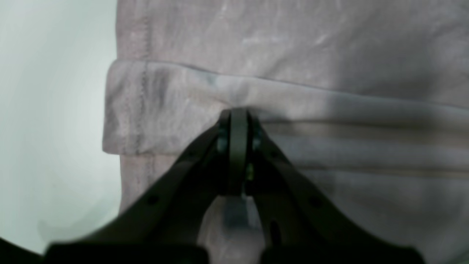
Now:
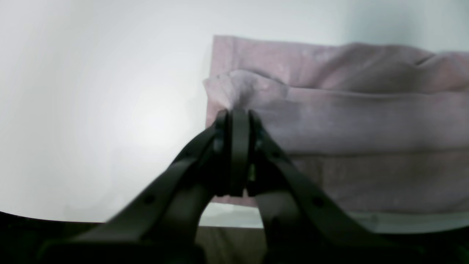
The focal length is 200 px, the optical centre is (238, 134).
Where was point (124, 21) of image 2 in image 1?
out of view
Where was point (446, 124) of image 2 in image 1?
out of view
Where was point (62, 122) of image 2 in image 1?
out of view
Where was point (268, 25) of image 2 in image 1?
out of view
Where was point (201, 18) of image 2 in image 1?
out of view
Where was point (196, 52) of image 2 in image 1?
out of view
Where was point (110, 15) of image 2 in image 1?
out of view
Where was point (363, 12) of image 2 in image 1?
out of view
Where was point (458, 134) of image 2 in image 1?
out of view
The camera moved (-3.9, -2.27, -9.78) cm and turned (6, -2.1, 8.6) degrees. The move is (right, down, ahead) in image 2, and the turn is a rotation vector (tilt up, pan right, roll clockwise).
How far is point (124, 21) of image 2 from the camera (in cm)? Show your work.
Match in image 1: out of view, so can't triangulate
Depth by eye ≈ 19.1 cm
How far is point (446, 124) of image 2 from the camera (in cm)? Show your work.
Match in image 1: out of view, so can't triangulate
Depth by eye ≈ 16.9 cm
